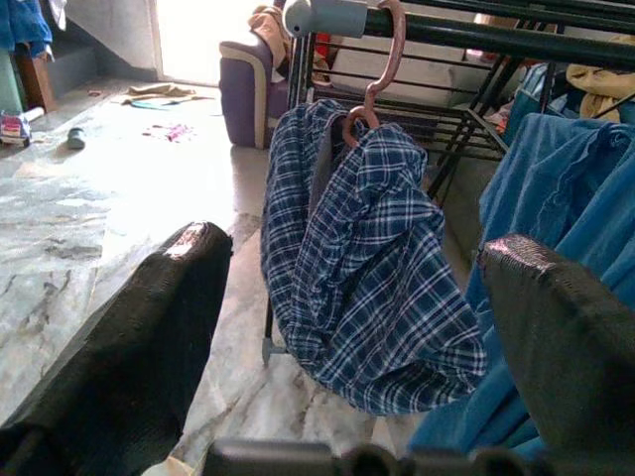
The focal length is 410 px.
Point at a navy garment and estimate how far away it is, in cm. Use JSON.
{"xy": [375, 319], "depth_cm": 32.5}
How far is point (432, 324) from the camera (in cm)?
28.5
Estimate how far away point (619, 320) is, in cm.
6.5
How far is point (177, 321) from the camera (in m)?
0.070
